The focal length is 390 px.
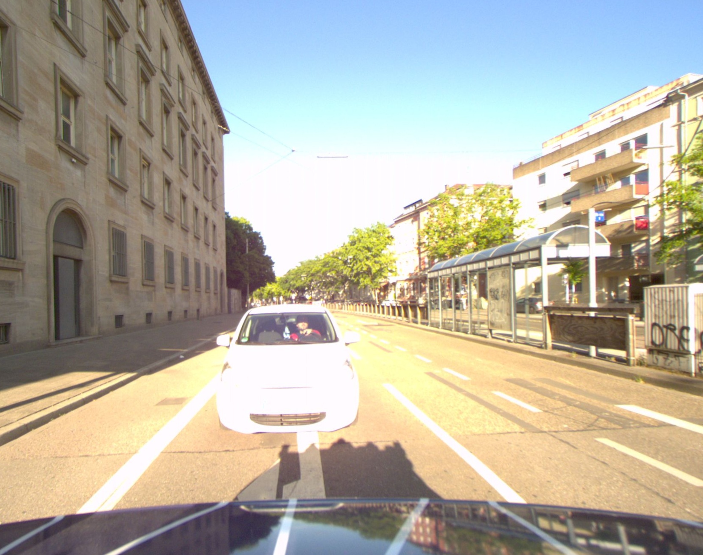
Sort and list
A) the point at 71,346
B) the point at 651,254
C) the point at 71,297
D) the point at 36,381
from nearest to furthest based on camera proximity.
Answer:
the point at 36,381 → the point at 71,346 → the point at 71,297 → the point at 651,254

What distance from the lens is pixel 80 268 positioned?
41.6ft

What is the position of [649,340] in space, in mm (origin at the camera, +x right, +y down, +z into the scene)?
(5030, 1125, 7525)

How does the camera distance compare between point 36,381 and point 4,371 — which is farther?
point 4,371

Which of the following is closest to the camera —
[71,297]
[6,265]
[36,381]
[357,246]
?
[36,381]

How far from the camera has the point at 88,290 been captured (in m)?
12.7

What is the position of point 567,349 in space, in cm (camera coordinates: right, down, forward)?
(565, 198, 1135)

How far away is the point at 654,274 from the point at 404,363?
38928 mm

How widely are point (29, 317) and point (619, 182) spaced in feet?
138

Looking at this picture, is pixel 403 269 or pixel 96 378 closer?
pixel 96 378

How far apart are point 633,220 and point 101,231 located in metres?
37.0

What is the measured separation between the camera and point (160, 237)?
20.3 m

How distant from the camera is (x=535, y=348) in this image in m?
11.5

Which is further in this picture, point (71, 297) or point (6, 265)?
point (71, 297)

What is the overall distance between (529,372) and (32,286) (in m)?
12.8

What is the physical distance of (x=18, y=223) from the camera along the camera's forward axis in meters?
9.28

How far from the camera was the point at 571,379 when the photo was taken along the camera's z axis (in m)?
7.88

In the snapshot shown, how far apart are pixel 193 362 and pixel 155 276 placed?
36.1 ft

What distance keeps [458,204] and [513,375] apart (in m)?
42.9

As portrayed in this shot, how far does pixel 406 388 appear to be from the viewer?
716 centimetres

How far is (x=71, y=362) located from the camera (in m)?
8.93

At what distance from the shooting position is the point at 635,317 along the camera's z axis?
7.59m

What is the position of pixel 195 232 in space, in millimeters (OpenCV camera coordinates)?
(-11738, -3366, 27686)
